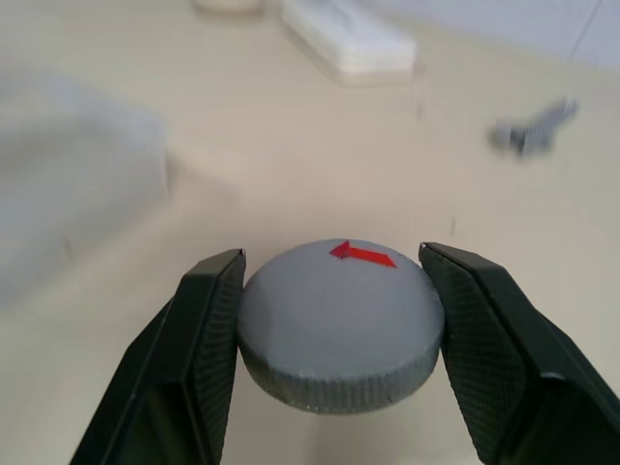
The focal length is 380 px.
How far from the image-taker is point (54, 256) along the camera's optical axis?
169mm

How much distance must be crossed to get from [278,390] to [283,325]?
0.013m

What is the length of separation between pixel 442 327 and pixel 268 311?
3.7 cm

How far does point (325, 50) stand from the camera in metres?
0.373

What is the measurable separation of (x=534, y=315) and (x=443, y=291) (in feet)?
0.076

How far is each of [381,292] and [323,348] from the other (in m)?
0.020

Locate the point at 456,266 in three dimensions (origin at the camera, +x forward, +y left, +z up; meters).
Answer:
(0.079, -0.032, -0.008)

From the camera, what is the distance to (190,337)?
61mm

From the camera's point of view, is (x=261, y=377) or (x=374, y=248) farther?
(x=374, y=248)

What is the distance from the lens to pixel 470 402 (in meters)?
0.071

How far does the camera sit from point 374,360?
7.0cm

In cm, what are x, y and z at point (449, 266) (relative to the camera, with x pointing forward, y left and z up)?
(8.3, -3.1, -0.8)

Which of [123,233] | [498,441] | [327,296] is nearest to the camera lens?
[498,441]

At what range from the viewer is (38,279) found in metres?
0.158

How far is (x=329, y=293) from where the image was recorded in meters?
0.085

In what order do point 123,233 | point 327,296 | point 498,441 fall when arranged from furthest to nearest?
point 123,233 > point 327,296 > point 498,441

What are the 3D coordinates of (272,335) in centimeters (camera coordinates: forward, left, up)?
(7.6, 0.6, -2.1)

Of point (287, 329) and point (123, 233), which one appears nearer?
point (287, 329)

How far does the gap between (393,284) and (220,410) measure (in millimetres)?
45

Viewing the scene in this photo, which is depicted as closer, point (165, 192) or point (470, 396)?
point (470, 396)

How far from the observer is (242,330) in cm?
7.9

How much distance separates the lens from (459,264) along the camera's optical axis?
7.8cm
